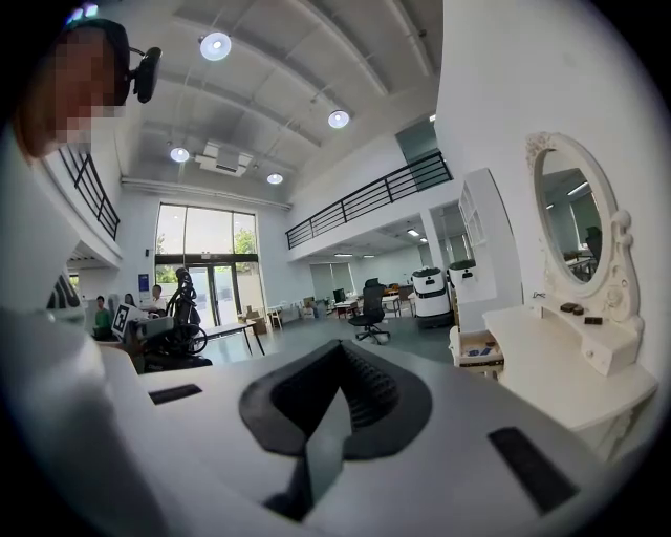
Where along the depth axis is the point at [369, 334], counting from the camera?
[A] 1.49 m
[B] 4.95 m
[C] 2.71 m
C
Where along the depth axis is the point at [392, 320], counting from the camera?
[A] 6.52 m
[B] 3.69 m
B
Where along the depth axis is the point at [315, 117], counting from the camera?
[A] 7.88 m
[B] 3.84 m
B
Where along the depth axis is the point at [232, 135], counting from the camera?
[A] 5.17 m
[B] 3.53 m
B
Where along the depth axis is the point at [323, 284], counting from the camera?
[A] 11.89 m
[B] 3.27 m
[C] 7.73 m
[D] 5.03 m
C
